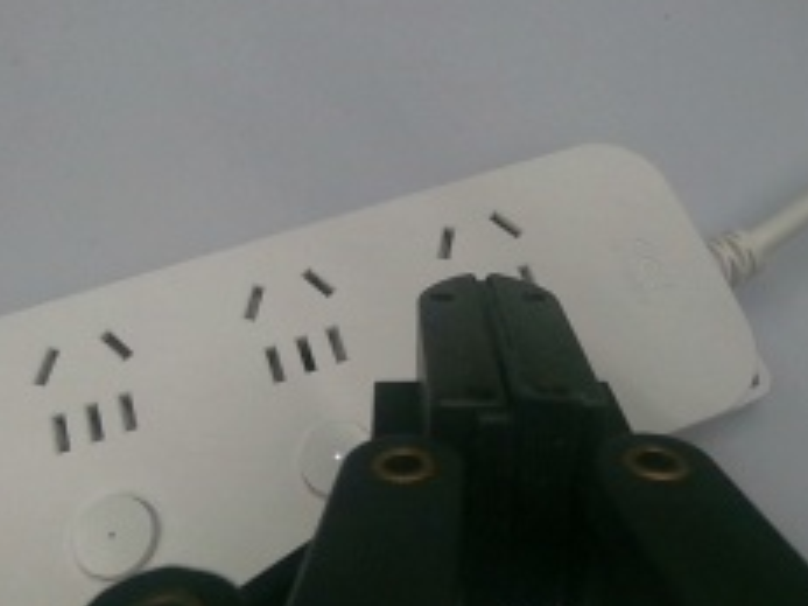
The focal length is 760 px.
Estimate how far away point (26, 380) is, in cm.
14.5
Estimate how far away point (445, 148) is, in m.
0.205
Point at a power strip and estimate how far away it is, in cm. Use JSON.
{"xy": [106, 436], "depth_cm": 14.1}
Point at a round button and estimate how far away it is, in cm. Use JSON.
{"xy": [113, 534], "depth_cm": 13.3}
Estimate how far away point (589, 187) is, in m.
0.167
